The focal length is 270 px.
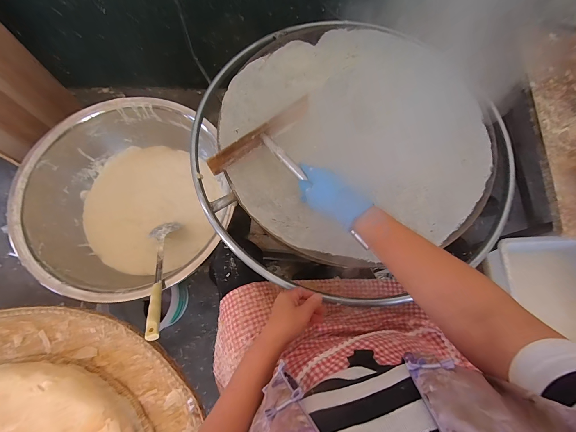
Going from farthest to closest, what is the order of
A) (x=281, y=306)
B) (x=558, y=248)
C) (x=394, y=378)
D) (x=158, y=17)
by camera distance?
1. (x=158, y=17)
2. (x=558, y=248)
3. (x=281, y=306)
4. (x=394, y=378)

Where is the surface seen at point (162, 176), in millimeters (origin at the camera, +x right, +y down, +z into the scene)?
(-412, -131, 893)

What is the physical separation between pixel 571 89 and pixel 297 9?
0.831m

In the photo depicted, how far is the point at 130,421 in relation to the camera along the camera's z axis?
0.538 m

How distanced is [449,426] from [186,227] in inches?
31.56

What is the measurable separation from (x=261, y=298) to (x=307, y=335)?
114mm

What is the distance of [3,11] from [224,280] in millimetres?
1218

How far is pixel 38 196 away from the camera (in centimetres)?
72.4

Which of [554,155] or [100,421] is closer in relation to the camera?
[100,421]

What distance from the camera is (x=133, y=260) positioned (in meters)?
0.822

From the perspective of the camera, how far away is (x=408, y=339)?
0.440 metres

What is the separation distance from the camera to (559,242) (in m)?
0.656

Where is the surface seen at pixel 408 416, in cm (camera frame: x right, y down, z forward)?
(10.1, 16.8, 22.8)

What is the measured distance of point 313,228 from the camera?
514 millimetres

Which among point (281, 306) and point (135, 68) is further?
point (135, 68)

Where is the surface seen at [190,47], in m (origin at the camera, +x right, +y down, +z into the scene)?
(-0.295, -0.509, 0.823)

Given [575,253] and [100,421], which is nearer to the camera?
[100,421]

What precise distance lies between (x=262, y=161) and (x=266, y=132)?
5.7cm

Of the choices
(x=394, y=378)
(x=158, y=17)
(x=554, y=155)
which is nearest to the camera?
(x=394, y=378)

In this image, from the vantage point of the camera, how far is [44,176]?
2.442ft

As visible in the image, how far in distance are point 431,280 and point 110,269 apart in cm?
81.5

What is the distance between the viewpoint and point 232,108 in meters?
0.590

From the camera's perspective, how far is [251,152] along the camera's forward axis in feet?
1.798
